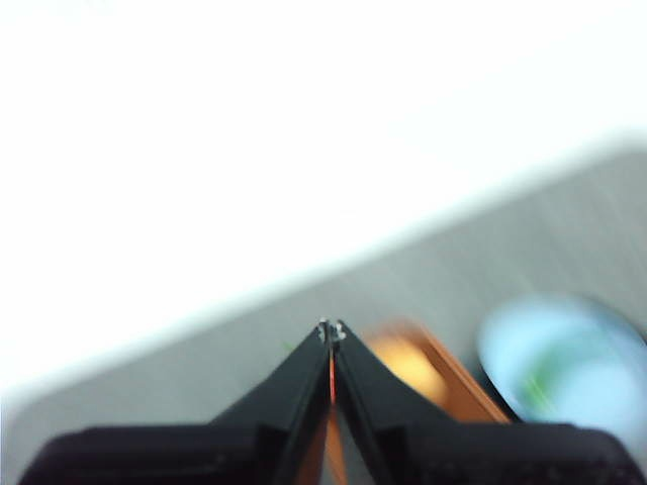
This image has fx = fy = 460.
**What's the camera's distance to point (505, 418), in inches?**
Roughly 19.7 inches.

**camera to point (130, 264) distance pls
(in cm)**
It's about 74.4 centimetres away.

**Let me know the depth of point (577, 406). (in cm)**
Depth: 55.3 centimetres.

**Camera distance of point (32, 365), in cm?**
The depth is 73.8 centimetres.

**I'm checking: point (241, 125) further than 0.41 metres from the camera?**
yes

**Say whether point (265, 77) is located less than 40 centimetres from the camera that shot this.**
no

